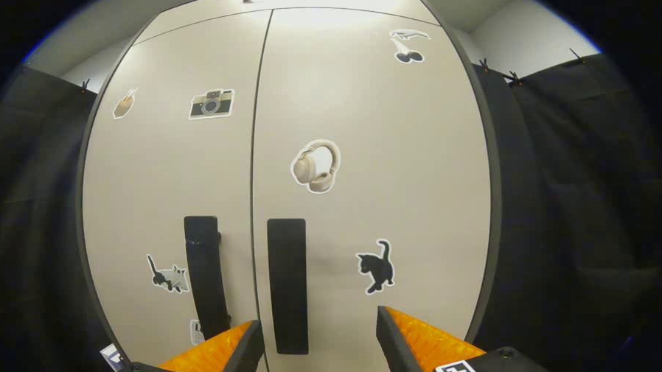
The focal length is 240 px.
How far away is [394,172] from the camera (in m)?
0.228

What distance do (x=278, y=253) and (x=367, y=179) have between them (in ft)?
0.374

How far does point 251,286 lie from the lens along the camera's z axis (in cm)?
20.6

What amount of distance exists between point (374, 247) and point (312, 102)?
175 millimetres

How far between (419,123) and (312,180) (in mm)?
135

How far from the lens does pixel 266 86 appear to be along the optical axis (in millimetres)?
228

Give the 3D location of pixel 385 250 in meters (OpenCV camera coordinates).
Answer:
(0.054, 0.070, 0.219)

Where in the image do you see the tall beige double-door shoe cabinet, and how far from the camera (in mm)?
(296,191), 219 mm

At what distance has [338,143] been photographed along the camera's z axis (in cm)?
22.7

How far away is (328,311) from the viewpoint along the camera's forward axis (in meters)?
0.210

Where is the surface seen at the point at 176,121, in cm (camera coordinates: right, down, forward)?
(-16.9, -9.0, 21.5)

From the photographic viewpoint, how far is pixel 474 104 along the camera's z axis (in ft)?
0.801

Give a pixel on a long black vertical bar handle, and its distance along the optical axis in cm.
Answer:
(288, 285), 17.3 cm

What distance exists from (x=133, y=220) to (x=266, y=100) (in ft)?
0.706

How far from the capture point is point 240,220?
212mm

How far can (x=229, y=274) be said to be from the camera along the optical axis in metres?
0.206
